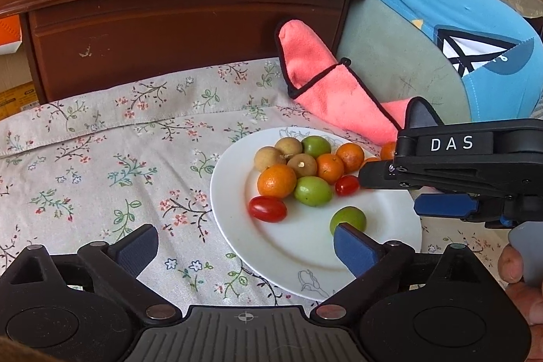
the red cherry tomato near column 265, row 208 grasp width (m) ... 0.020
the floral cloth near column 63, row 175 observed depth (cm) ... 24.8
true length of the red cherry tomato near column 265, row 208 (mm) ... 32
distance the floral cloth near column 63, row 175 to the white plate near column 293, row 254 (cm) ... 22.8
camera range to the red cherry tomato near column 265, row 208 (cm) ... 22.9
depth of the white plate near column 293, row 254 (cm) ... 21.2
